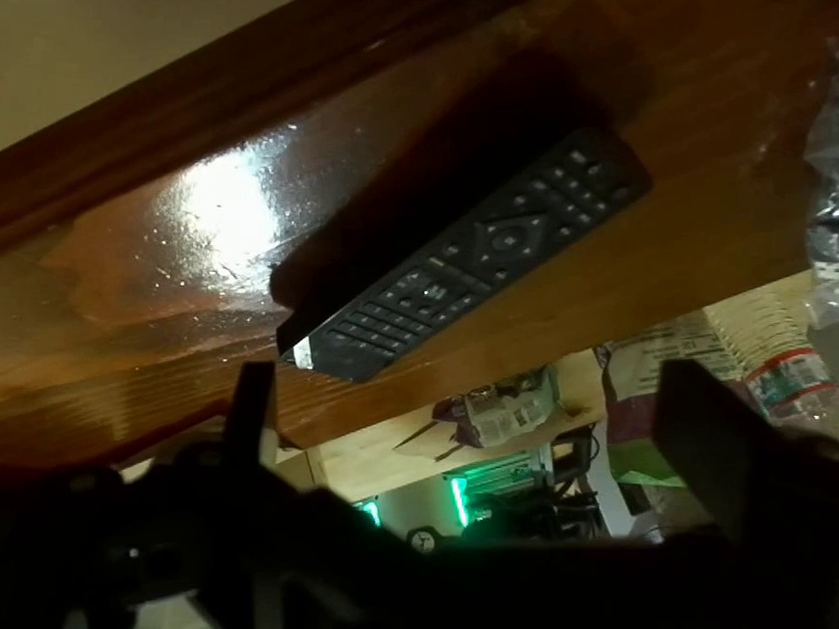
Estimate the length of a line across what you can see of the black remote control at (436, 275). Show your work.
Real span ≈ 15.9 cm
Endpoints: (299, 367), (628, 149)
Span in pixels = √((628 − 299)² + (367 − 149)²) = 395 px
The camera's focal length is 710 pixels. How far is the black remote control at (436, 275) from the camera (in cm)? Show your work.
Distance from the camera = focal length × real span ÷ span in pixels = 710 × 15.9 ÷ 395 = 28.6 cm
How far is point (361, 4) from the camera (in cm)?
22.9
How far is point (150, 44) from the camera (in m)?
0.473
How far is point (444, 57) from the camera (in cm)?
22.8
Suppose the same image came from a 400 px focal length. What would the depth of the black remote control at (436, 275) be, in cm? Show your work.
Distance from the camera = focal length × real span ÷ span in pixels = 400 × 15.9 ÷ 395 = 16.1 cm
